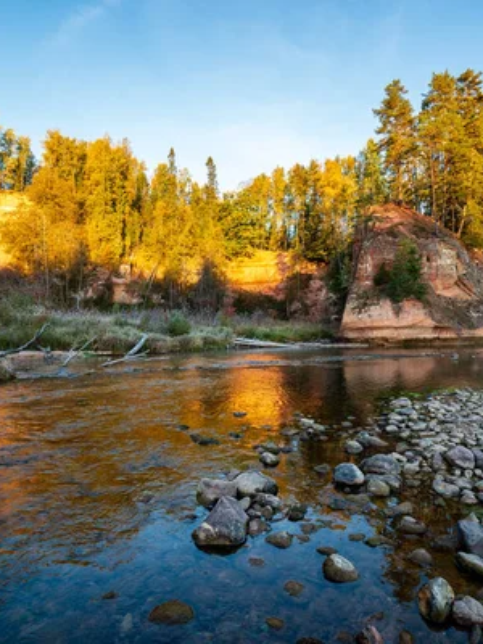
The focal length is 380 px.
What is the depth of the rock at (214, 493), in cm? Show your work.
Edges: (195, 494), (237, 494)
Real size ~ 40.1 cm
Size in the image = 237 - 195 = 42 px
Distance from the camera = focal length * real size / size in the image = 380 * 40.1 / 42 = 362.8 cm
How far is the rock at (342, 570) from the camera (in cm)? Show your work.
Edges: (322, 569), (357, 569)
Real size ~ 23.4 cm
Size in the image = 357 - 322 = 35 px
Distance from the camera = focal length * real size / size in the image = 380 * 23.4 / 35 = 254.1 cm
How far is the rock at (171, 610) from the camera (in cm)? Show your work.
Edges: (149, 613), (194, 613)
Real size ~ 25.7 cm
Size in the image = 194 - 149 = 45 px
Distance from the camera = focal length * real size / size in the image = 380 * 25.7 / 45 = 217.0 cm
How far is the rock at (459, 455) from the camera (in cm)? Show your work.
Edges: (444, 456), (475, 456)
Real size ~ 35.6 cm
Size in the image = 475 - 444 = 31 px
Distance from the camera = focal length * real size / size in the image = 380 * 35.6 / 31 = 436.4 cm
